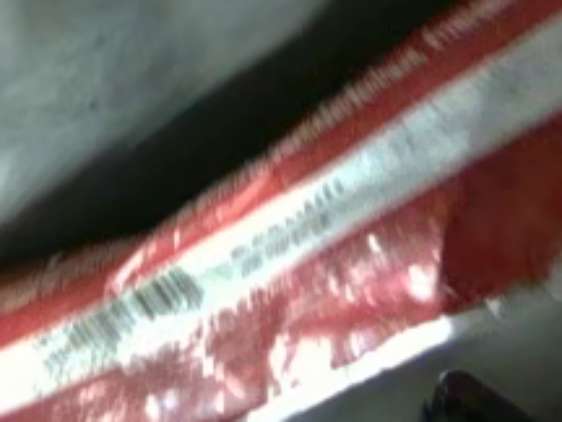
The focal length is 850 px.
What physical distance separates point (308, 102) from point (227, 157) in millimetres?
16

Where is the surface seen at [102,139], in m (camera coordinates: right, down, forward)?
(-0.028, -0.011, 0.131)

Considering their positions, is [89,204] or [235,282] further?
[89,204]

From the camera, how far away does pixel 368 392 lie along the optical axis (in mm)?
161

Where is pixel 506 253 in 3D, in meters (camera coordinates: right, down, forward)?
(0.028, 0.005, 0.114)

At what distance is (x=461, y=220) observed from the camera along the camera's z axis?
4.48 inches

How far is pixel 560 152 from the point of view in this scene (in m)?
0.11

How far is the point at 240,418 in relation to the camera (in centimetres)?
12.7

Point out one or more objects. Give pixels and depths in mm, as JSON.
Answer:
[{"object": "red snack wrapper", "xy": [422, 196], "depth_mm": 113}]

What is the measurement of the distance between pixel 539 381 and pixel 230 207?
71 millimetres

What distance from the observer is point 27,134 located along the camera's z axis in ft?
0.42

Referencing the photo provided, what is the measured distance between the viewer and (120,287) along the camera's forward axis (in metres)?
0.12

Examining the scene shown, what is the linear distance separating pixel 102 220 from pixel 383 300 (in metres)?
0.05

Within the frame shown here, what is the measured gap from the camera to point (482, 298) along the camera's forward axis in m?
0.12

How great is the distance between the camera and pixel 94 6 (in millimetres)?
119

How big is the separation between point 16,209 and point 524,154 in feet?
0.26
